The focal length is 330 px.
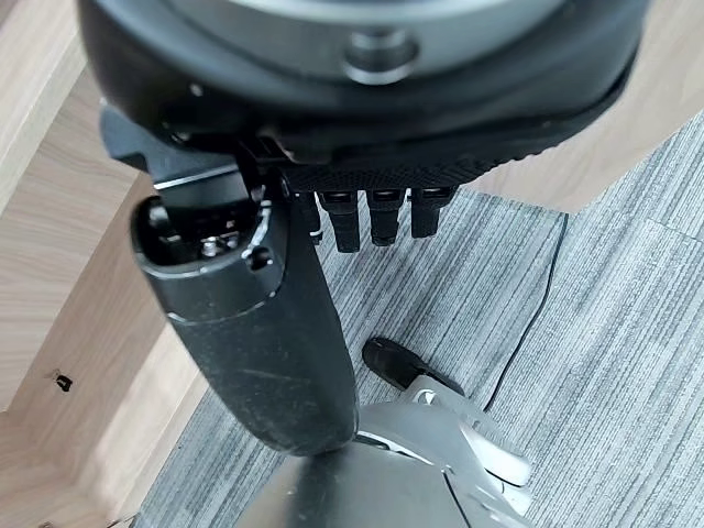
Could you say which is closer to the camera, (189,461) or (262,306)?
(262,306)

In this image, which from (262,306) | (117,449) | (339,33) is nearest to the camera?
(339,33)

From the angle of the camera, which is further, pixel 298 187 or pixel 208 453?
pixel 208 453

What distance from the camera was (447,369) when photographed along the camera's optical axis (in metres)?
0.562

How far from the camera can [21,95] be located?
19.3 cm

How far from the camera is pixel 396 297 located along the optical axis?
584 millimetres

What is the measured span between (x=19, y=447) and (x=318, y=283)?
726 millimetres

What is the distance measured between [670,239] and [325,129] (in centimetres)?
70.8

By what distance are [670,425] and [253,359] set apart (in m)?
0.706

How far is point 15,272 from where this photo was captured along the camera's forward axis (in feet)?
1.555

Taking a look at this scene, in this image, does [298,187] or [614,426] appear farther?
[614,426]

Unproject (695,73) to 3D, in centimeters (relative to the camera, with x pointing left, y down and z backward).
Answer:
(-21.7, -12.6, -20.4)

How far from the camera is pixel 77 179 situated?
0.489 metres

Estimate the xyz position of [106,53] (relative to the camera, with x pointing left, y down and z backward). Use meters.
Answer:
(0.030, -0.027, -0.041)

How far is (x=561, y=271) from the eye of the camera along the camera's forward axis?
551mm

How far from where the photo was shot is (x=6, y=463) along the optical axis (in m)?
0.507

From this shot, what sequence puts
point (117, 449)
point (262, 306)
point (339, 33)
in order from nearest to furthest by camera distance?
point (339, 33), point (262, 306), point (117, 449)

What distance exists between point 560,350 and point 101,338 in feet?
2.365

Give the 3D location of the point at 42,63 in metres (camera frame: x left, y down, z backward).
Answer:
(0.181, -0.123, -0.192)

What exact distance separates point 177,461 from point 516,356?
0.578 m

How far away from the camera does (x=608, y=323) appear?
1.756 feet

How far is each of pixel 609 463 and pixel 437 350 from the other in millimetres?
309

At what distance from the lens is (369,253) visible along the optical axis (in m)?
0.599
